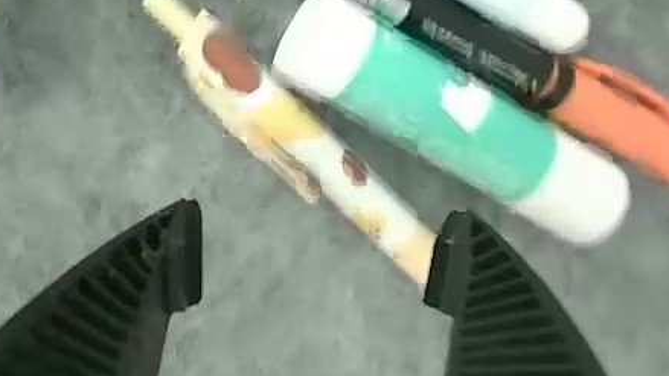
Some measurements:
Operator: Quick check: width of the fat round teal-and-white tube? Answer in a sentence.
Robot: The fat round teal-and-white tube has a width of 2.0 centimeters.
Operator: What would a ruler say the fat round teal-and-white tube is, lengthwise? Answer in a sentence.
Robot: The overall length of the fat round teal-and-white tube works out to 8.5 centimeters.
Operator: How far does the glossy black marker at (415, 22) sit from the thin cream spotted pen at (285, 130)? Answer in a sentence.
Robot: A straight line from the thin cream spotted pen to the glossy black marker would be 3.6 centimeters long.
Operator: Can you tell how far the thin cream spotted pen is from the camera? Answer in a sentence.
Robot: The thin cream spotted pen has a depth from the camera of 14.8 centimeters.
